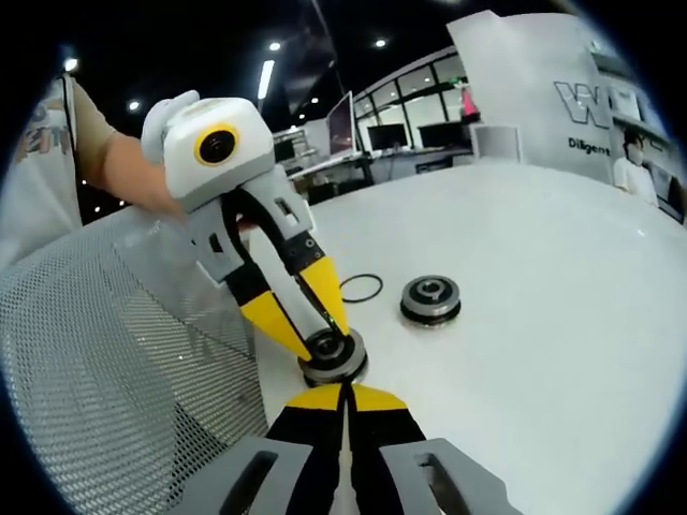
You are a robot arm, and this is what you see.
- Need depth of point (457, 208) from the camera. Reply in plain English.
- In camera coordinates, point (457, 208) has a depth of 34.3 centimetres.
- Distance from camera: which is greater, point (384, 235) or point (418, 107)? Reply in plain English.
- In this photo, of point (384, 235) and point (418, 107), the more distant one is point (418, 107).
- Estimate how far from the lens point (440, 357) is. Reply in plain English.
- The camera depth at point (440, 357) is 12.3 centimetres.
